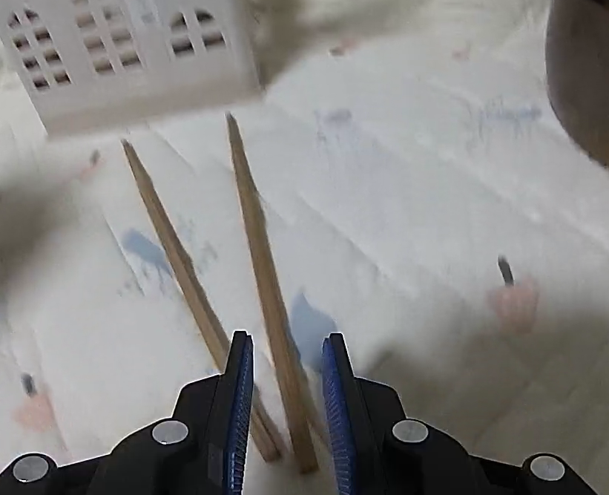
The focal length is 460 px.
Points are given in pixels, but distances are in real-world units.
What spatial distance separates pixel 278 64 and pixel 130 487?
0.35 m

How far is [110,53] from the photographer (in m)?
0.28

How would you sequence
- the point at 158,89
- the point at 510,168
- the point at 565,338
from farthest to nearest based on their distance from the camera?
1. the point at 158,89
2. the point at 510,168
3. the point at 565,338

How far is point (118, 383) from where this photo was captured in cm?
17.8

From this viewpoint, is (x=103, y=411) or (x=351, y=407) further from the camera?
(x=103, y=411)

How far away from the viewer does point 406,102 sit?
0.29 meters

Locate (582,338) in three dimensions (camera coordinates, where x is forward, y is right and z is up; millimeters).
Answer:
(160, 115, -38)

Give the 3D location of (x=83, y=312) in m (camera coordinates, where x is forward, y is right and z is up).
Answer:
(0.207, -0.109, -0.033)

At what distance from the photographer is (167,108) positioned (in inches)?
12.52

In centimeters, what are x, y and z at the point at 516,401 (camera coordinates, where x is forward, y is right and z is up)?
(14.9, 7.9, -5.7)

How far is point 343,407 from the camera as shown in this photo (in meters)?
0.09

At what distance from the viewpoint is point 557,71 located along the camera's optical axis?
24.0 cm

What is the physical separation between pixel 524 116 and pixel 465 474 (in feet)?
0.86

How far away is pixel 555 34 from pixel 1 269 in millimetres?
368

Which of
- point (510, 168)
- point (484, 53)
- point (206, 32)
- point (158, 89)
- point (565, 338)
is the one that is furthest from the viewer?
point (484, 53)

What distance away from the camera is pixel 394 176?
0.797 ft

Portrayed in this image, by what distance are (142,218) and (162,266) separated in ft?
0.14

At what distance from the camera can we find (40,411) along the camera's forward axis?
0.17 meters

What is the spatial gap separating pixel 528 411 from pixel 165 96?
11.83 inches

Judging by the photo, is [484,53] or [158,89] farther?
[484,53]

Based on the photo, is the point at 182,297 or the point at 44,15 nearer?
the point at 182,297

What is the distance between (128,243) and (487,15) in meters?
0.34

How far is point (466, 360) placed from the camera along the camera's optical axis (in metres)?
0.16
